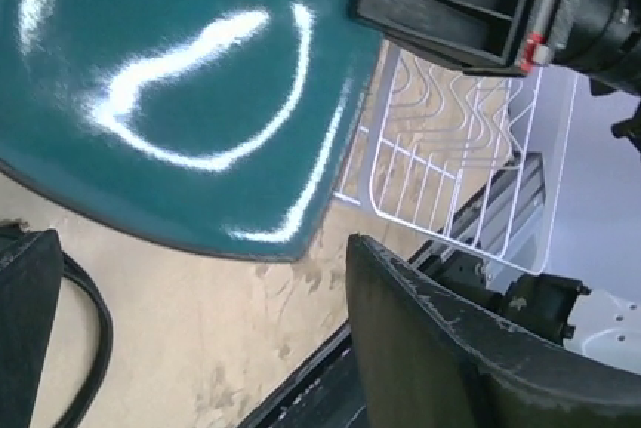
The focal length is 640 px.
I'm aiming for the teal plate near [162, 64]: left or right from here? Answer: Left
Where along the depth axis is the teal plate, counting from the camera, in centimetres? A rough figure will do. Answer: 26 centimetres
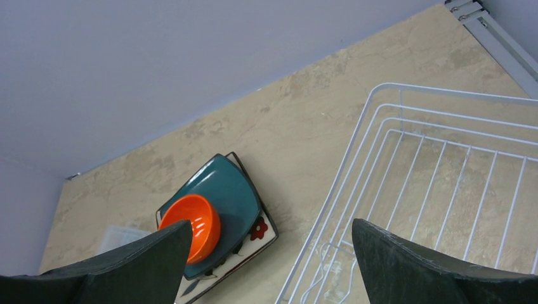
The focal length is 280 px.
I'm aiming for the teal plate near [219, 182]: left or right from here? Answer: Left
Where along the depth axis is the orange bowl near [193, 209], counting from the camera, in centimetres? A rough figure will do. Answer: 46 centimetres
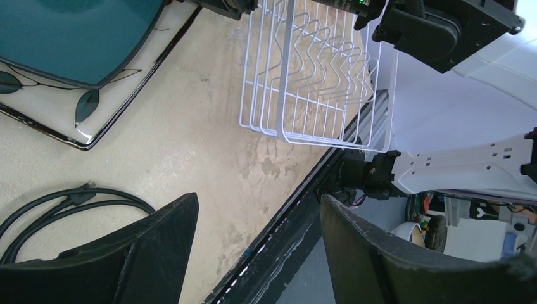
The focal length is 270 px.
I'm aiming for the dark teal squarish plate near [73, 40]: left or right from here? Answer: Left
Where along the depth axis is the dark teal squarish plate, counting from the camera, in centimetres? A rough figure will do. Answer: 21 centimetres
